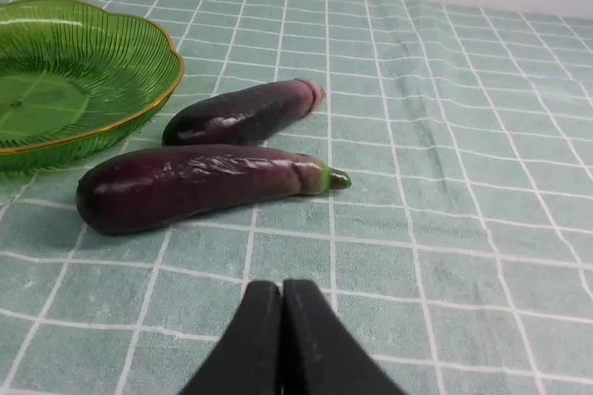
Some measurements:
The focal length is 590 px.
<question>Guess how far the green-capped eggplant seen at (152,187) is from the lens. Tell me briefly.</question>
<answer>32.2 cm.</answer>
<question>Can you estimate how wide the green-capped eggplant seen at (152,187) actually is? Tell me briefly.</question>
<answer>Maybe 3.9 cm.</answer>
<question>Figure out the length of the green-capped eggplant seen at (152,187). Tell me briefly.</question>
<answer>Approximately 14.2 cm.</answer>
